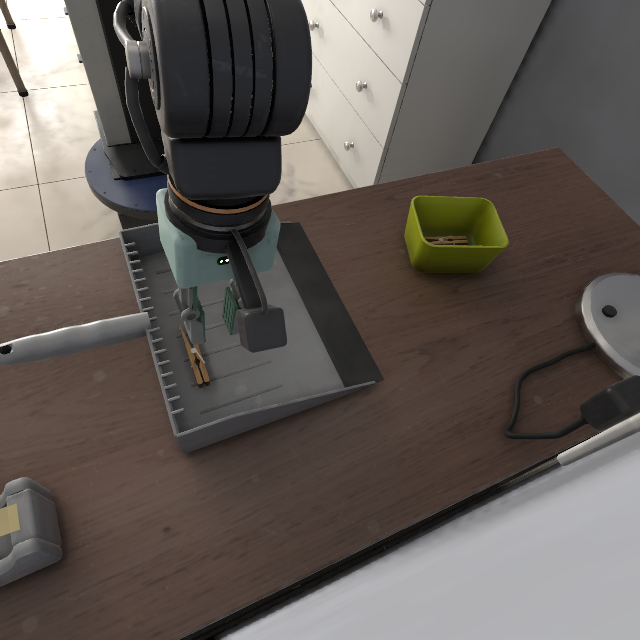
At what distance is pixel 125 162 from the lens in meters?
1.394

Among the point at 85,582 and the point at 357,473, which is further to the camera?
the point at 357,473

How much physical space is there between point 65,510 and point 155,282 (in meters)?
0.243

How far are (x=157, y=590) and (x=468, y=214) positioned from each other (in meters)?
0.534

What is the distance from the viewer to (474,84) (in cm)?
143.9

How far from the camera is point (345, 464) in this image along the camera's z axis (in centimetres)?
43.2

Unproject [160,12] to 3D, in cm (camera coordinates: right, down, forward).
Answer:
(-6.5, -12.5, 18.5)

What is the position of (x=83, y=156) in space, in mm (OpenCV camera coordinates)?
(-913, -631, 1748)

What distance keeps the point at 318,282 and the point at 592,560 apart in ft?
1.697

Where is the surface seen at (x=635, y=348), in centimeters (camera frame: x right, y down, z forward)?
(36.9, 3.3, 52.9)

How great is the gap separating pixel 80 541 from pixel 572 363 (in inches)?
20.97

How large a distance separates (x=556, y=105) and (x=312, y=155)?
36.64 inches

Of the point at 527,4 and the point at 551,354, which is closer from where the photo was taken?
the point at 551,354

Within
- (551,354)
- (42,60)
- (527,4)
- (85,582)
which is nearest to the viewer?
(85,582)

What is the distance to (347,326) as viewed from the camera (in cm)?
51.5

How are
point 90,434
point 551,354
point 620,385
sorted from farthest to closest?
point 551,354 → point 90,434 → point 620,385

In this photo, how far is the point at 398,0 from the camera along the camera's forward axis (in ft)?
4.065

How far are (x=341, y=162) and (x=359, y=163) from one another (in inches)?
8.77

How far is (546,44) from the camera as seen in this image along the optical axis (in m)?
1.362

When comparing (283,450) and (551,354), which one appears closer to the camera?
(283,450)

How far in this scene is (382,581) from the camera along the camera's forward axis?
0.101 m

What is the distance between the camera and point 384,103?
4.702ft

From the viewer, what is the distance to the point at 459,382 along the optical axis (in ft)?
1.629
